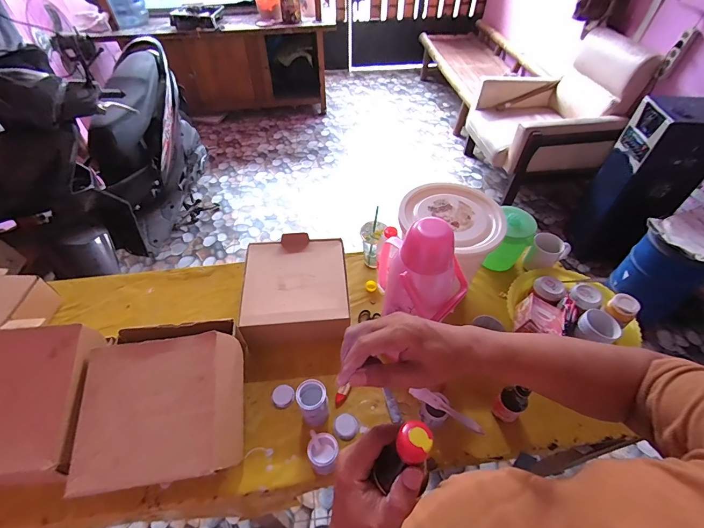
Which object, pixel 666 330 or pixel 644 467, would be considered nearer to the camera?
pixel 644 467

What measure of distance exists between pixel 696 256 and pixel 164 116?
251.0 cm

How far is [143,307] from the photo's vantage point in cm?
91.9

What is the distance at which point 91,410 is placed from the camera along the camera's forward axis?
0.631 meters

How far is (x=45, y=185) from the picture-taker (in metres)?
1.196

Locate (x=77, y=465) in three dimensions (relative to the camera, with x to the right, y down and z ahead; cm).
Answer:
(-47.2, 34.6, 59.3)

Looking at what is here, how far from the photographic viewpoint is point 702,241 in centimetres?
138.9

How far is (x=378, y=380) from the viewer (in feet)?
1.071

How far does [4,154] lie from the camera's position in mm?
1101

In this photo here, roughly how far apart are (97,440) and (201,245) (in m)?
1.622

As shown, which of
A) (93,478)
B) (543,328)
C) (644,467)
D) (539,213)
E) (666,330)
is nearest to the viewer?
(644,467)

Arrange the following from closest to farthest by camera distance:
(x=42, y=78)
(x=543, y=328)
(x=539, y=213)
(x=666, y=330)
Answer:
1. (x=543, y=328)
2. (x=42, y=78)
3. (x=666, y=330)
4. (x=539, y=213)

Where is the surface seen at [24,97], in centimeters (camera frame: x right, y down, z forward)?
(-101.9, -51.9, 107.4)

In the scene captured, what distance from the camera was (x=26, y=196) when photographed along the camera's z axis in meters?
1.162

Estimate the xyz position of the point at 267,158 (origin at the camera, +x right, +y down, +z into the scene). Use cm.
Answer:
(-67.9, -85.3, 278.9)

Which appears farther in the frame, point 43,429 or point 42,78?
point 42,78

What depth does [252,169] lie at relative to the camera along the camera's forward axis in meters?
2.684

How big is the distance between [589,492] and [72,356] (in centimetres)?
82.6

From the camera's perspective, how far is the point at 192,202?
222.7 cm

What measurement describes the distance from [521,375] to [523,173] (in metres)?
2.130

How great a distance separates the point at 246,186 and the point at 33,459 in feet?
7.074

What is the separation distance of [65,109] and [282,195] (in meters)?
1.334

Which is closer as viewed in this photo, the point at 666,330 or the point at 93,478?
the point at 93,478
